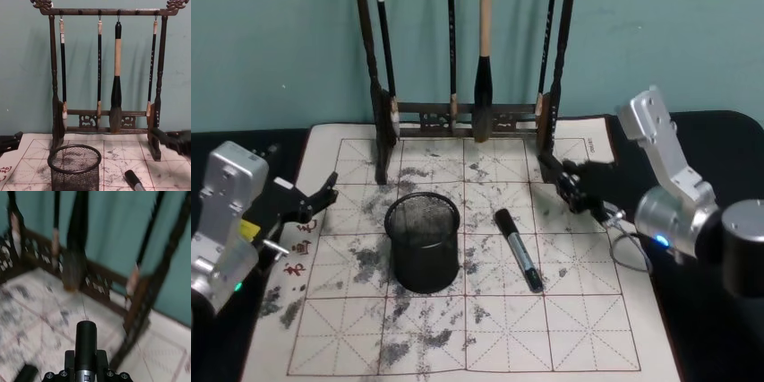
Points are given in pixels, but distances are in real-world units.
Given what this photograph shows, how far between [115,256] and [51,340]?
0.699ft

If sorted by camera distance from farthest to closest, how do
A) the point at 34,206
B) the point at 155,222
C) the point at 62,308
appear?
the point at 34,206 > the point at 62,308 > the point at 155,222

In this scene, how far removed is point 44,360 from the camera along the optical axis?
0.229 meters

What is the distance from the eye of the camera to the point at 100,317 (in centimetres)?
28.6

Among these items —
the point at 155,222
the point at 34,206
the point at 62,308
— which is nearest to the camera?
the point at 155,222

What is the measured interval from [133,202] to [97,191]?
6.3cm

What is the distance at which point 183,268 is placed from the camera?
337mm

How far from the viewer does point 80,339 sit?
6.49 inches

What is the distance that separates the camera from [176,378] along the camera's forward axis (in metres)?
0.237

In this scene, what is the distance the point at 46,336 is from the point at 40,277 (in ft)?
0.371

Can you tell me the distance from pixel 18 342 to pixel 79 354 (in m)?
0.116

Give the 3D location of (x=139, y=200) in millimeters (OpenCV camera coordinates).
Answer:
(66, -132, 326)

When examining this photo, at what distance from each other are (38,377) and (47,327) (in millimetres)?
65

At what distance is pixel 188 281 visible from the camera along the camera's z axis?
343mm

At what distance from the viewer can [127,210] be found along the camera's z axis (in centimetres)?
34.1

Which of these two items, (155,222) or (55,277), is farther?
(55,277)

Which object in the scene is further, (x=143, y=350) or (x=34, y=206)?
(x=34, y=206)

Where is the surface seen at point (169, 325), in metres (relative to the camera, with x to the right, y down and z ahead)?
(0.101, 0.053, 0.292)

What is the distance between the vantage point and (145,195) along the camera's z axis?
0.318 m

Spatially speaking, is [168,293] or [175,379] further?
[168,293]

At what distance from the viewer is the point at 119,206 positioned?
0.344 meters

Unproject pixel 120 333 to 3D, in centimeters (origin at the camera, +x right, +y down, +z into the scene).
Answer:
(3.2, 6.1, 27.3)
